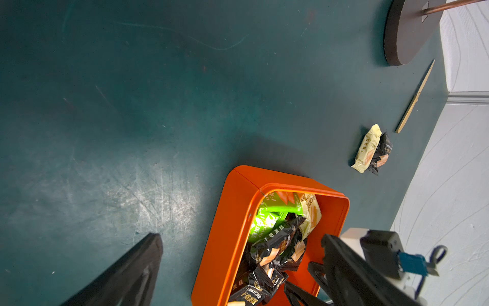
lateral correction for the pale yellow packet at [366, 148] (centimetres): 24.0 right
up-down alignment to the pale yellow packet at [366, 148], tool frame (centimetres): 6.1 down
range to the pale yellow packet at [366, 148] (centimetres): 33.0
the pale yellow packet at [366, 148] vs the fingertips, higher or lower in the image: higher
